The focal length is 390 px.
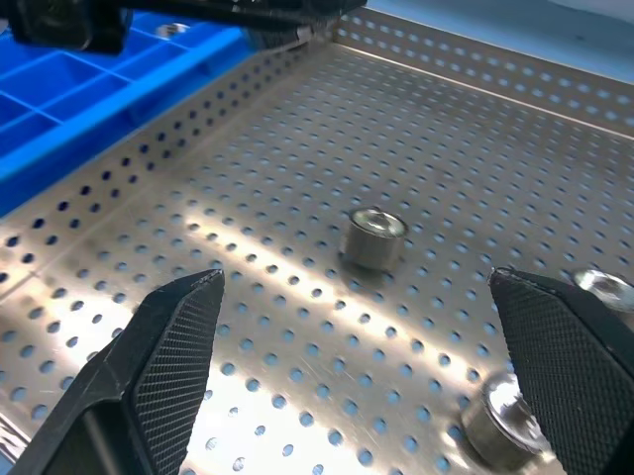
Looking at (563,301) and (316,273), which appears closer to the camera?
(563,301)

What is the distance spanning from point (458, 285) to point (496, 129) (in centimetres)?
20.5

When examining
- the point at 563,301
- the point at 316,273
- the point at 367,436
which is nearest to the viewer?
the point at 563,301

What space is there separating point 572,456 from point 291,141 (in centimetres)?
32.2

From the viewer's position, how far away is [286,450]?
0.664 feet

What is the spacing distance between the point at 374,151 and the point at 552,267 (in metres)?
0.173

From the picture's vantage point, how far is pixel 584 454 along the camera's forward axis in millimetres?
67

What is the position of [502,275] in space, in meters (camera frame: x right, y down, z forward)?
(0.048, 0.010, 0.098)

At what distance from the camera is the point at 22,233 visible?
0.886 feet

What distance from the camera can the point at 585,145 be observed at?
38.5 centimetres

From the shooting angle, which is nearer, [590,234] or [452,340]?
[452,340]

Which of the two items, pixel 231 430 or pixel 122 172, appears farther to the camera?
pixel 122 172

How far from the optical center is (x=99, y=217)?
0.291m

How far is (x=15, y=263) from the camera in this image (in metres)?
0.260

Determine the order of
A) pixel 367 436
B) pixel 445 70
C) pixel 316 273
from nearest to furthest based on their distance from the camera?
pixel 367 436 < pixel 316 273 < pixel 445 70

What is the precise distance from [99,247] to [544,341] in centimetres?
27.8

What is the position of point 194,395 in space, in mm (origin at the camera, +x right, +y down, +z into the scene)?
(-24, 33, 80)

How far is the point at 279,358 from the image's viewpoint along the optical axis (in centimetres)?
23.2

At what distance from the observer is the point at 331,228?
0.301 metres

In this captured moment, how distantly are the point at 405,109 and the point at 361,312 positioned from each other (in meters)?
0.244

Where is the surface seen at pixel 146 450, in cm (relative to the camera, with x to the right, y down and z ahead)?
(-2.6, 3.4, 6.1)

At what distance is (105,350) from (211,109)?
34.0 centimetres

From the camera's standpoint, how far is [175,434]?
0.070 metres
